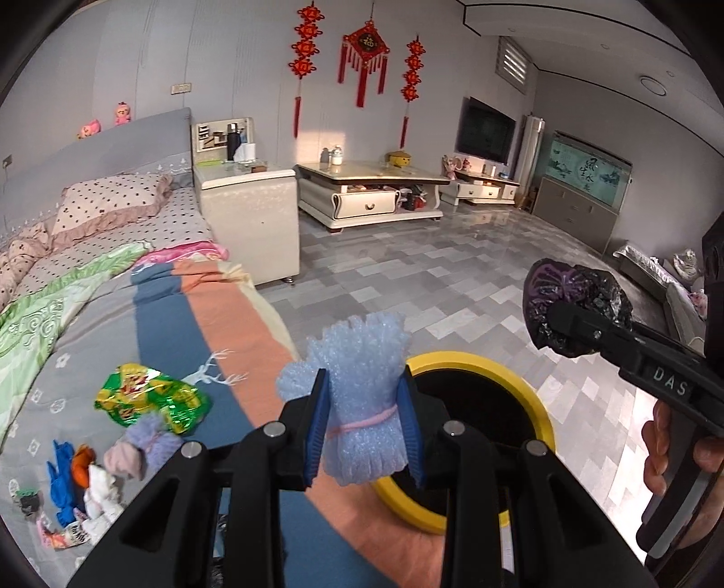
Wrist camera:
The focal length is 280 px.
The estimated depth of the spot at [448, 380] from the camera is 41.3 cm.
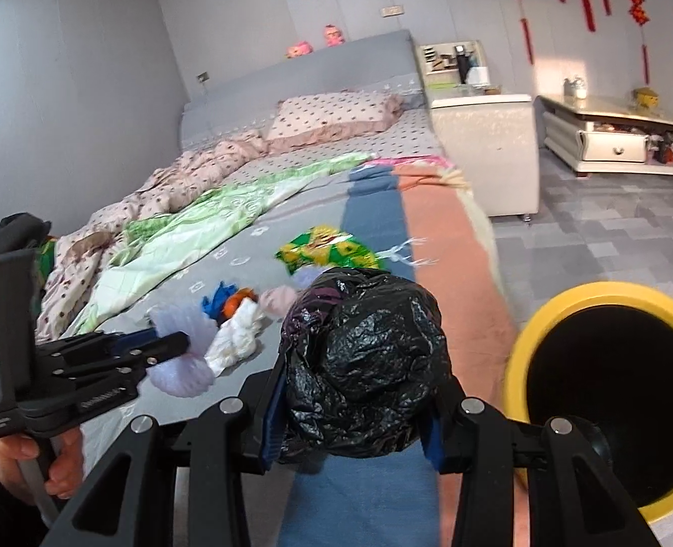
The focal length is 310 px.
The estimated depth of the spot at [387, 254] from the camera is 46.8 cm.
